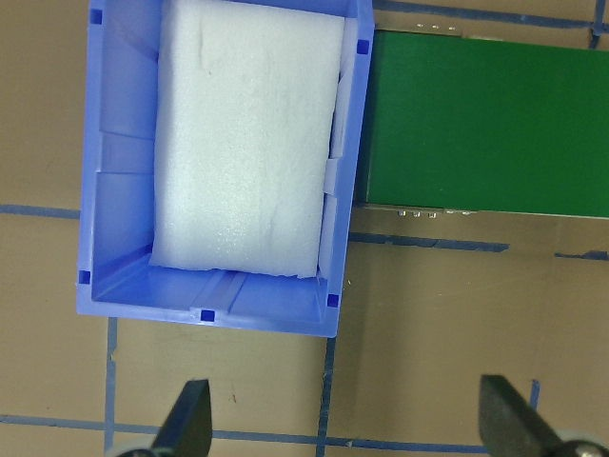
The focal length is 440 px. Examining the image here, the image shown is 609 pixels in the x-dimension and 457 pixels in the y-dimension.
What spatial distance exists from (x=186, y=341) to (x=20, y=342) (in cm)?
18.1

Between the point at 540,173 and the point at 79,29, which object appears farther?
the point at 79,29

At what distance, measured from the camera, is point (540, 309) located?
49.2 cm

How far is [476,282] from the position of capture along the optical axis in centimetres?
48.6

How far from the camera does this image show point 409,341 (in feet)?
1.616

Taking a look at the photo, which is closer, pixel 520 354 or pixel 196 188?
pixel 196 188

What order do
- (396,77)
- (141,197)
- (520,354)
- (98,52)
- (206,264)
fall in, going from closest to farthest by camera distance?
(98,52) → (396,77) → (141,197) → (206,264) → (520,354)

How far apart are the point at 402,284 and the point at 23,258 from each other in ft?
1.340

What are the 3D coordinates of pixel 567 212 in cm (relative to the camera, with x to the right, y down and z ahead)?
(23.8, -1.6, 40.3)

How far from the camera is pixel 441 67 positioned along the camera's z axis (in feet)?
1.261

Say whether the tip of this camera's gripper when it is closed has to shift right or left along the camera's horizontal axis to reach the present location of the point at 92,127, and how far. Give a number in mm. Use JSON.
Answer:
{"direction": "left", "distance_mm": 168}

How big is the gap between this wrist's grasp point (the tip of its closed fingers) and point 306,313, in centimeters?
20.3

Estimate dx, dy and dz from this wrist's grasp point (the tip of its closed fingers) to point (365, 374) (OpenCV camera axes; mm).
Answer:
(54, 105, 336)

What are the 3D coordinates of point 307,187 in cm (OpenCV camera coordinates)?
(0.1, -4.3, 43.5)

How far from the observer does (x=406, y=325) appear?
490 millimetres

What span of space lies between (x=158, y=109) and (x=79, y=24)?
12.6cm

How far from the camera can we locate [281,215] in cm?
43.7

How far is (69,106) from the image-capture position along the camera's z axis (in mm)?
450

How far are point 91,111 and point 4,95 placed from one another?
205mm

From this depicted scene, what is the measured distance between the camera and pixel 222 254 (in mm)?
440

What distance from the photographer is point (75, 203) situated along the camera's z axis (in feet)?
1.519

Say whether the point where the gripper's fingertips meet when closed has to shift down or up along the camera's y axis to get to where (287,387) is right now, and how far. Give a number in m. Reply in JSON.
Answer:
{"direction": "down", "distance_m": 0.118}

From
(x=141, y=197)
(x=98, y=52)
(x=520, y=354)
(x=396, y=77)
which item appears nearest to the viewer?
(x=98, y=52)

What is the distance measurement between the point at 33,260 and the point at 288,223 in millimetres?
277

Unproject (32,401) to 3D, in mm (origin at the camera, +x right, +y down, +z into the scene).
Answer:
(-306, 191, 490)

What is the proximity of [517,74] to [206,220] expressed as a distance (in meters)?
0.315

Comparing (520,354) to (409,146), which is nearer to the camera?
(409,146)
